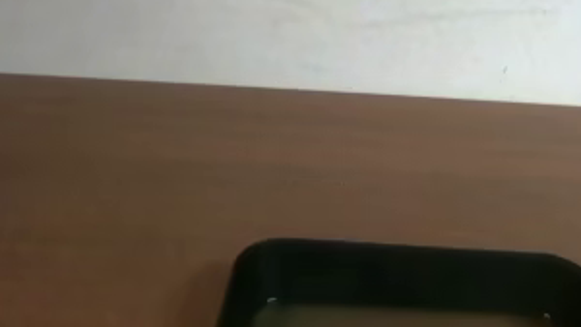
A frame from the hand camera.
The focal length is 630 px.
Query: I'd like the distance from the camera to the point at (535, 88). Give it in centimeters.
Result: Looks like 60.1 cm.
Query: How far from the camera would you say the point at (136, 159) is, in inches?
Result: It's roughly 19.6 in from the lens.
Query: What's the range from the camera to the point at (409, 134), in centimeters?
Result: That's 54.4 cm.
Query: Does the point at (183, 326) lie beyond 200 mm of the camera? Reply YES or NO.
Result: YES
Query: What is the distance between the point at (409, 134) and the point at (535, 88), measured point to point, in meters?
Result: Estimated: 0.157 m.
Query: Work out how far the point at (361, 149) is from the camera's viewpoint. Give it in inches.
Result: About 20.3 in.
